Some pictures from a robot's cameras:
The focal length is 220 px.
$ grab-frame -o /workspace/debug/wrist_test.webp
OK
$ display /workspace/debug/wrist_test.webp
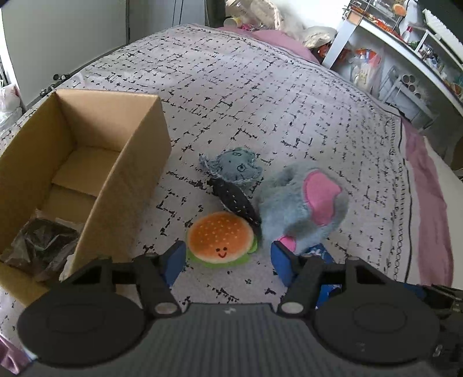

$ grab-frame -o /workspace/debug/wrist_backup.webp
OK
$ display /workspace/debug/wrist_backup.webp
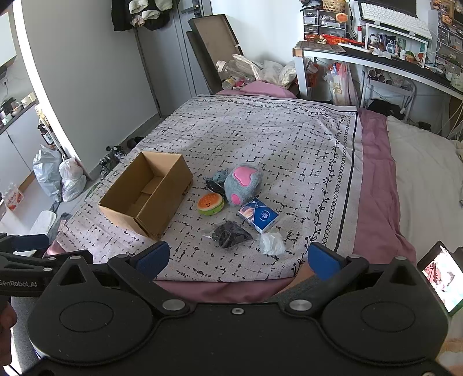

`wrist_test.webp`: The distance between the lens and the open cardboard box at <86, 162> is 23.1 centimeters.
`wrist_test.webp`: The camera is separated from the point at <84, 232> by 10.4 centimeters.
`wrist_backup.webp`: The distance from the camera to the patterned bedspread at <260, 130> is 69.4 centimeters.
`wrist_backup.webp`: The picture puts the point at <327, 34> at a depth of 81.1 centimeters.
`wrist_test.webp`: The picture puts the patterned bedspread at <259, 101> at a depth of 34.9 centimeters.
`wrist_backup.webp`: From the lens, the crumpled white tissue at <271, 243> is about 38.3 centimeters away.
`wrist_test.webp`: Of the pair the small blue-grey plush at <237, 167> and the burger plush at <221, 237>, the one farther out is the small blue-grey plush.
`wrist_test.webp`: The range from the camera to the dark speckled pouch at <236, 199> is 19.5 centimeters.
